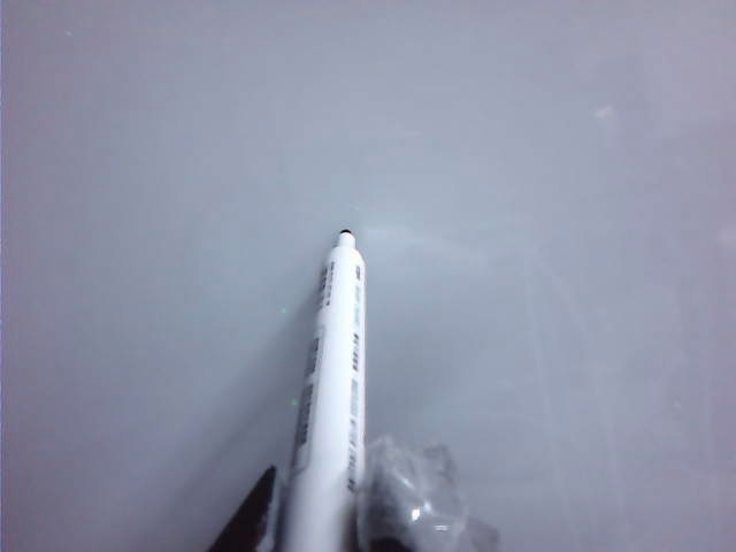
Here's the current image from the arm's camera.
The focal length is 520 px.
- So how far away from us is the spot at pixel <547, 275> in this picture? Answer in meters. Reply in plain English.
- Close to 0.184 metres.
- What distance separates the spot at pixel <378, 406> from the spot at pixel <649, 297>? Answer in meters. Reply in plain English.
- The distance is about 0.106 metres.
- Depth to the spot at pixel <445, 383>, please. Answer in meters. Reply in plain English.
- The camera is 0.199 metres from the spot at pixel <445, 383>.
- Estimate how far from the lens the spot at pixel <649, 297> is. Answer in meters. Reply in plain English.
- I'd say 0.178 metres.
